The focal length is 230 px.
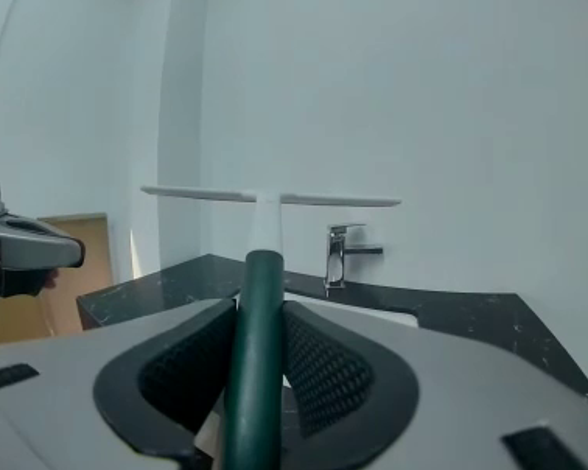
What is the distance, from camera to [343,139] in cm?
60.5

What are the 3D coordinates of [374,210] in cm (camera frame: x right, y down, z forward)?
(21.7, -6.0, 62.4)

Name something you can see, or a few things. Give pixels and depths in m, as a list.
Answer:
- blade [271, 198]: 0.161 m
- handle [257, 364]: 0.099 m

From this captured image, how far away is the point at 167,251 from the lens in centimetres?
75.5

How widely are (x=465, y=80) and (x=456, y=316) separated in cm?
56.5

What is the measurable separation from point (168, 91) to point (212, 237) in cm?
55.4

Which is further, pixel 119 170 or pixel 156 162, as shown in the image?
pixel 119 170

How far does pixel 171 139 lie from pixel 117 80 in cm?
45.9

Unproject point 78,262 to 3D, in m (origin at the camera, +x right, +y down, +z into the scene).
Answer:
(-0.188, 0.034, 0.163)

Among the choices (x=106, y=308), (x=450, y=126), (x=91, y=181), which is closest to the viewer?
(x=106, y=308)

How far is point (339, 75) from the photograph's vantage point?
0.559 meters

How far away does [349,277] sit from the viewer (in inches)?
27.25

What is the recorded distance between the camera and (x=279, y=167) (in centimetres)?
69.5

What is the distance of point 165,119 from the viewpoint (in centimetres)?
63.9

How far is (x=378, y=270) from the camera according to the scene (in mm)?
656

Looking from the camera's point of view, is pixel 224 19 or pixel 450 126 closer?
pixel 450 126

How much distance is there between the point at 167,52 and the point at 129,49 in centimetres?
27.5

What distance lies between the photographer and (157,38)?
55.1 centimetres
